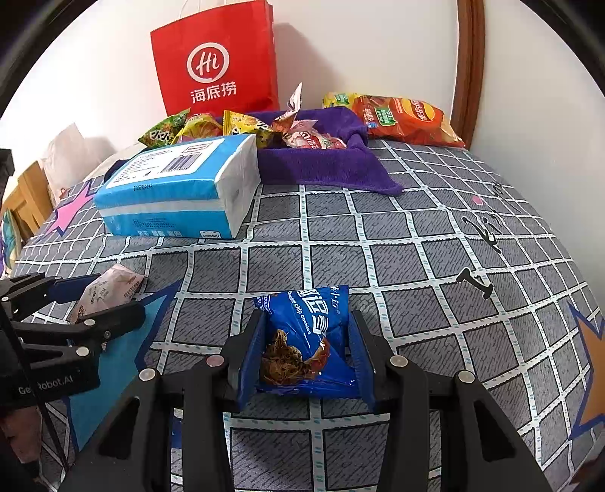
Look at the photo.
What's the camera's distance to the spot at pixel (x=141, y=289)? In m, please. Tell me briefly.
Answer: Its depth is about 0.145 metres.
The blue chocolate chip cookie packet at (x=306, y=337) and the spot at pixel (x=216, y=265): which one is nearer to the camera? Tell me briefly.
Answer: The blue chocolate chip cookie packet at (x=306, y=337) sits closer.
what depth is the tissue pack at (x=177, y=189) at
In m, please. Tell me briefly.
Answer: Approximately 0.143 metres.
